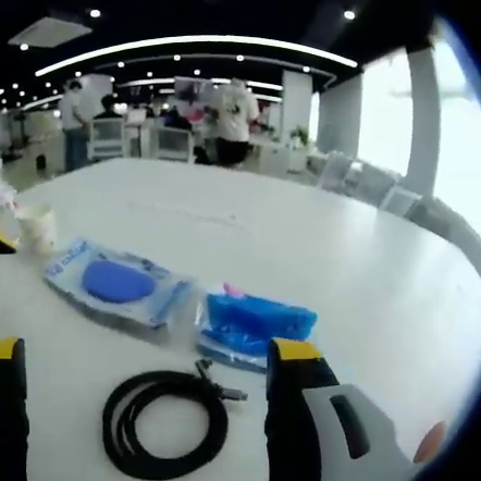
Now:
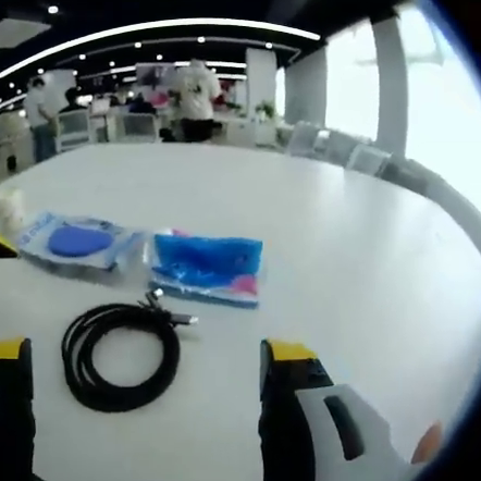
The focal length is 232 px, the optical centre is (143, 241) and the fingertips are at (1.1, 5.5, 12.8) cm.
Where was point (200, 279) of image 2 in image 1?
[250, 346]
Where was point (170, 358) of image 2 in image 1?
[217, 433]
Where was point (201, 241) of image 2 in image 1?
[252, 302]
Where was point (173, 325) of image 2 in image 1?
[222, 399]
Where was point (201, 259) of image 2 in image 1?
[252, 324]
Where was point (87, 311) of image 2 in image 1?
[132, 378]
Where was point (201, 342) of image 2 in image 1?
[248, 413]
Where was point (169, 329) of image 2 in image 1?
[217, 402]
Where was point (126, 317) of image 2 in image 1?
[172, 385]
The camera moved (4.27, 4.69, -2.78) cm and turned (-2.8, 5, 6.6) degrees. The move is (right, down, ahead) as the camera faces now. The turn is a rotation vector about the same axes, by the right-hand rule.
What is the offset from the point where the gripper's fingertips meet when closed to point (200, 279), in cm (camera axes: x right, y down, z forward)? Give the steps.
Same point in image 1: (250, 346)
Lens distortion: too large to triangulate
Estimated depth ~ 25.6 cm
Right of the camera ~ 6.5 cm
Down from the camera ~ 4.3 cm
Offset = (right, down, depth) - fingertips = (6.5, 4.3, 25.6) - (1.1, 5.5, 12.8) = (5.4, -1.2, 12.8) cm
Between the fingers? no
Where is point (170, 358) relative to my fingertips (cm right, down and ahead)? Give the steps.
Same point in image 1: (217, 433)
Lens distortion: too large to triangulate
Estimated depth ~ 17.6 cm
Right of the camera ~ 2.2 cm
Down from the camera ~ 9.9 cm
Offset = (right, down, depth) - fingertips = (2.2, 9.9, 17.6) - (1.1, 5.5, 12.8) = (1.1, 4.4, 4.8) cm
Between the fingers? no
